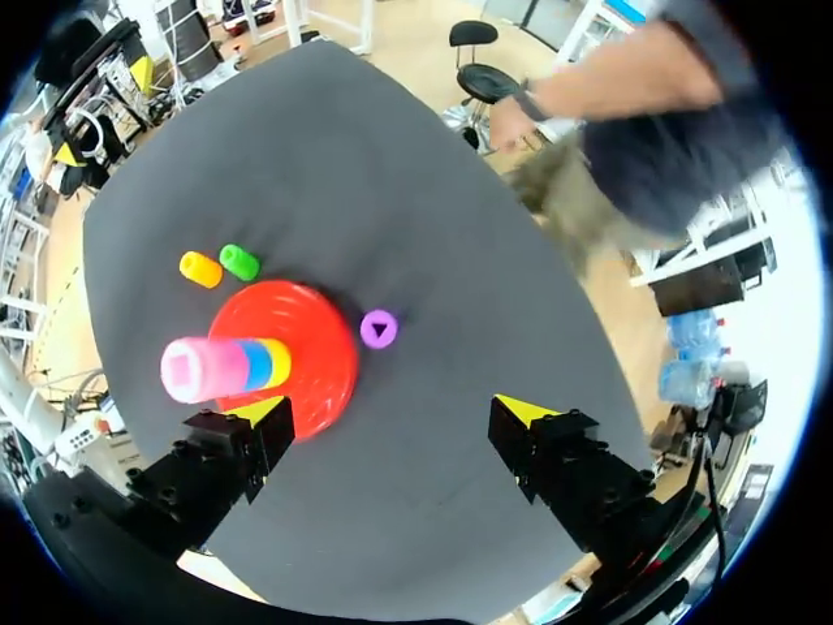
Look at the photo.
Q: From the viewpoint of someone looking back toward the camera, is the pink cylinder at pixel [202, 369] on their left or right?
(1) right (2) left
A: 1
Q: With equal real widths, which would appear wider in the image: the pink cylinder at pixel [202, 369] or the purple cylinder at pixel [379, 330]?
(1) the pink cylinder (2) the purple cylinder
A: 1
Q: In this frame rotated by 180 degrees, is the purple cylinder at pixel [379, 330] to the left or right of the pink cylinder at pixel [202, 369]?
(1) left (2) right
A: 1
